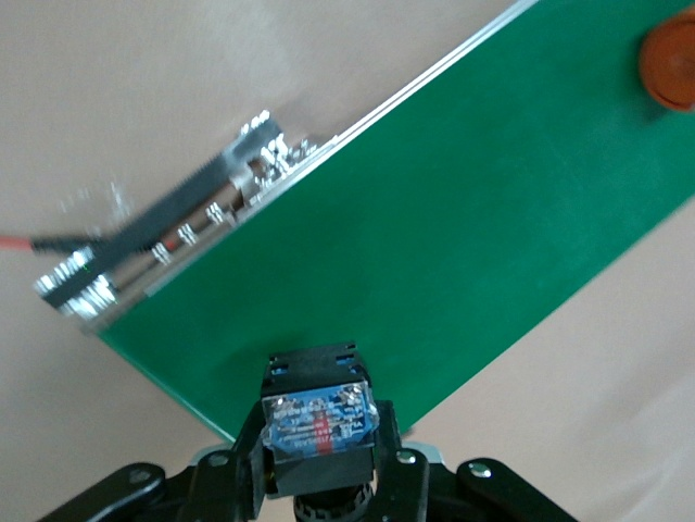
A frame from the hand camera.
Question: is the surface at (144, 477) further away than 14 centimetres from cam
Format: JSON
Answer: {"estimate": false}

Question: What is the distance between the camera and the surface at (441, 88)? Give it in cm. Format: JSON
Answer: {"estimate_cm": 18.2}

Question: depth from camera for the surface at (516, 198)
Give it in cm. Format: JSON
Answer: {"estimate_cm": 21.0}

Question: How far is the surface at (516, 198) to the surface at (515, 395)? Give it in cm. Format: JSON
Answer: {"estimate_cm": 21.3}

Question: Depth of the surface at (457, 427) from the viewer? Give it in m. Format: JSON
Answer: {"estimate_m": 0.348}

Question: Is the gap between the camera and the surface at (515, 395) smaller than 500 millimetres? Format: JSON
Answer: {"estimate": true}

